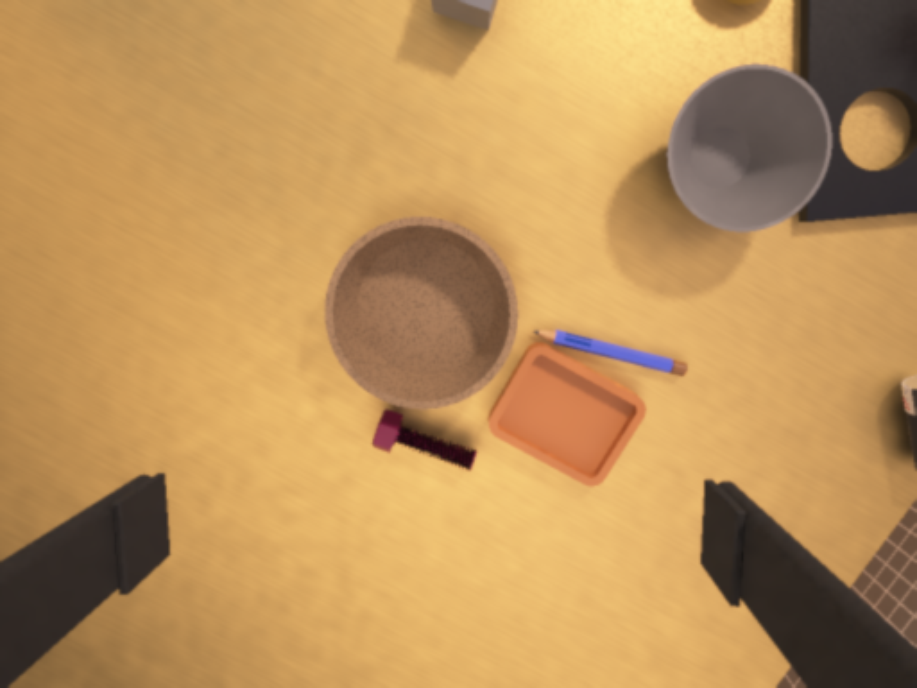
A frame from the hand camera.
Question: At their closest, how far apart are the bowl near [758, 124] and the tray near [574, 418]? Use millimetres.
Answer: 115

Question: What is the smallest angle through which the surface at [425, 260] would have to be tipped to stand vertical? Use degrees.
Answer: 90

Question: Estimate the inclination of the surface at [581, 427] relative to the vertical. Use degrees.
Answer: 90

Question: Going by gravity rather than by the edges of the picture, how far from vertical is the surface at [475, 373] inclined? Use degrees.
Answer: 15

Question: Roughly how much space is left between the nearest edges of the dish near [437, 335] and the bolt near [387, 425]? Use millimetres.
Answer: 18

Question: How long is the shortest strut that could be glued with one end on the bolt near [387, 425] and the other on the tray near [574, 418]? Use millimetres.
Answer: 16

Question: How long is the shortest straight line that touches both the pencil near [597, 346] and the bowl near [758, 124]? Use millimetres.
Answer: 94

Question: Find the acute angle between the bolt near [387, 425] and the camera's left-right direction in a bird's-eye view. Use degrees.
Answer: 20

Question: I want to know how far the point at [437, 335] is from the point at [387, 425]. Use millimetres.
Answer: 68

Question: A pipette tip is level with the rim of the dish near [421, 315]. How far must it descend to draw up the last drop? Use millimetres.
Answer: 35

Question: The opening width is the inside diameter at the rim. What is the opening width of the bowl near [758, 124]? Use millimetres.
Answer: 86

